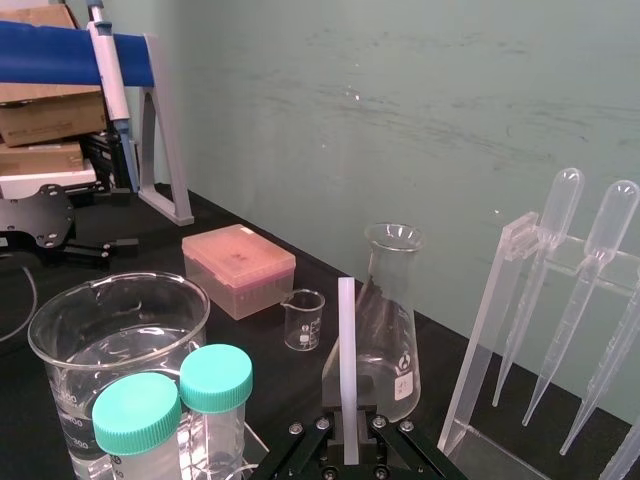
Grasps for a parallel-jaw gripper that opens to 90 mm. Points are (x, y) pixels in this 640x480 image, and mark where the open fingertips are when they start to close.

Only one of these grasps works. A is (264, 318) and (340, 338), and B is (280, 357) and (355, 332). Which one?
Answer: A

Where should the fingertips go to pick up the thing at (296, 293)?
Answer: [[271, 323], [333, 325]]

